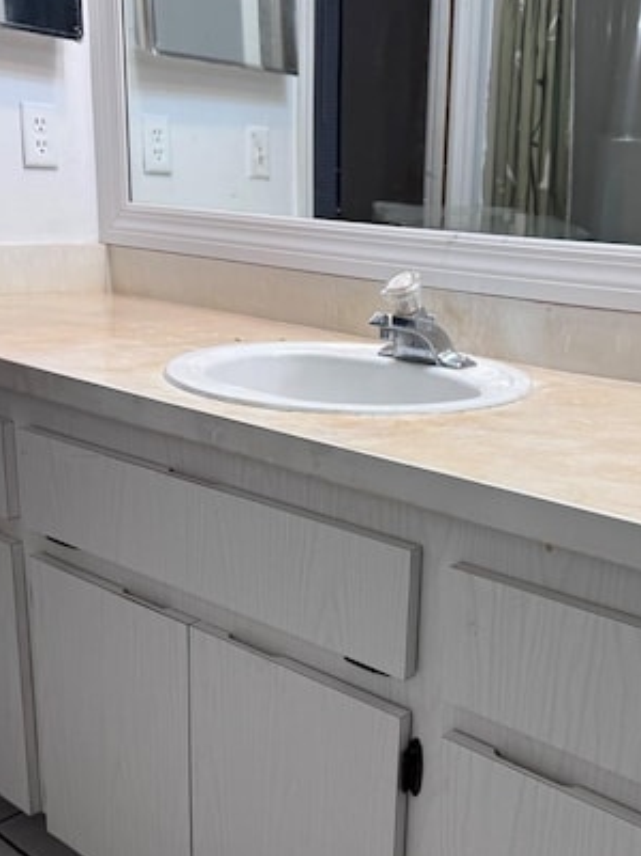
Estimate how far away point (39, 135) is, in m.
1.692
